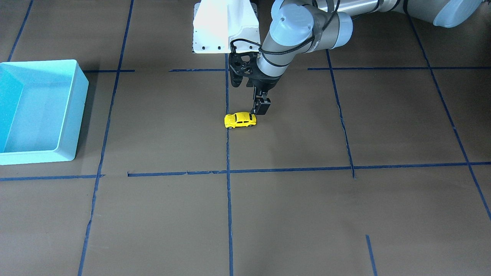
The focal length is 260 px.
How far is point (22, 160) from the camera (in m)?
0.780
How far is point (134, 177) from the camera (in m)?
0.815
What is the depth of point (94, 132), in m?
0.869
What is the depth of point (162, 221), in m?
0.764
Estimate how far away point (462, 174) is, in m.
0.867
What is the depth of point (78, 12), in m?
1.075
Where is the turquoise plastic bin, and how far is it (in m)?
(43, 104), 0.896 m
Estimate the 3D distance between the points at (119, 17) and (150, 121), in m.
0.513
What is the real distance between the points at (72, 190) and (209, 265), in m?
0.463
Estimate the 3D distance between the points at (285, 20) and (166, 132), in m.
0.551
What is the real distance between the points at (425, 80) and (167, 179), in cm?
101.6
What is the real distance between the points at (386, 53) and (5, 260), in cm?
142.5
